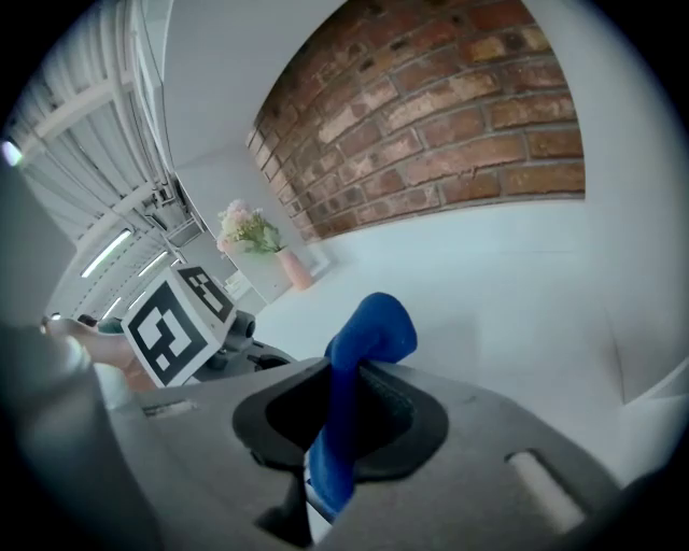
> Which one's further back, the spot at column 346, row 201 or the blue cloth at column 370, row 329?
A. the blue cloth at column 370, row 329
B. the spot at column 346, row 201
B
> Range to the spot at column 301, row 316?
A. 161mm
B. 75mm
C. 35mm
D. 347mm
D
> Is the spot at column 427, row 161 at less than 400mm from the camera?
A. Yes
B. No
A
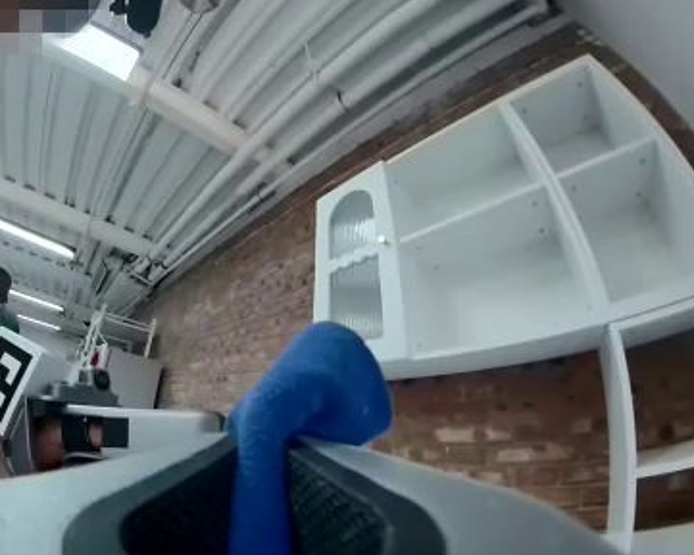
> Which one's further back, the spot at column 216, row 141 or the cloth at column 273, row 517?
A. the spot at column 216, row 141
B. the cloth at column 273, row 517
A
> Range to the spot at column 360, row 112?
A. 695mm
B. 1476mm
B
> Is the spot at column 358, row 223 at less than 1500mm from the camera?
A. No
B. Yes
B
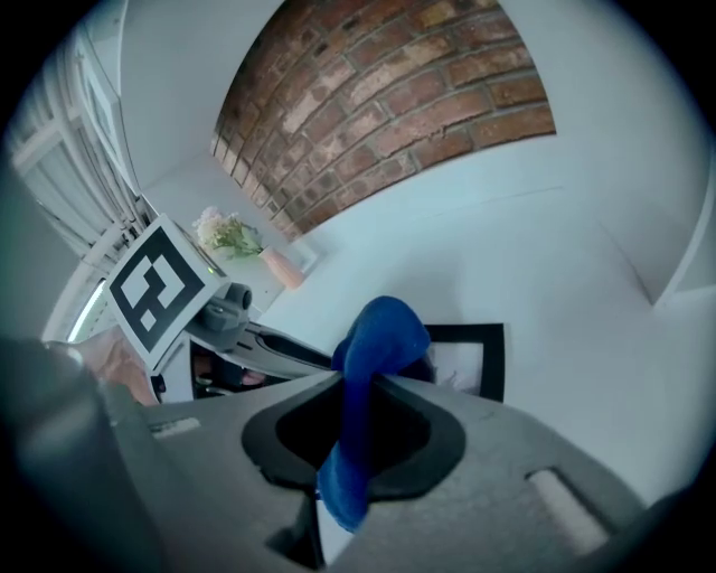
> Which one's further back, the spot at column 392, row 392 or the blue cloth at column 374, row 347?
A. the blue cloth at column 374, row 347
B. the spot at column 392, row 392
A
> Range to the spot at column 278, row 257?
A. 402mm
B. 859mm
A
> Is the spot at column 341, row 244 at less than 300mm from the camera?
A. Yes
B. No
B
